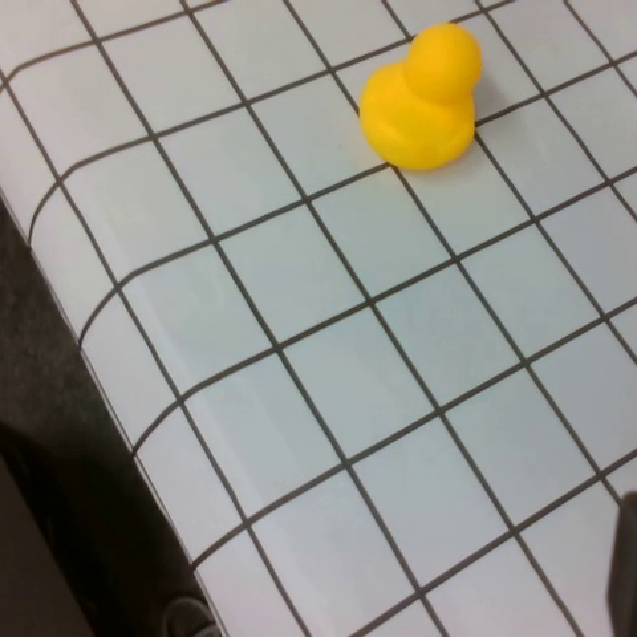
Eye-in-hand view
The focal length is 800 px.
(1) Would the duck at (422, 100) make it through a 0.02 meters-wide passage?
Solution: nope
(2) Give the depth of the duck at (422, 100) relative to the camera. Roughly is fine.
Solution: Maybe 0.31 meters.
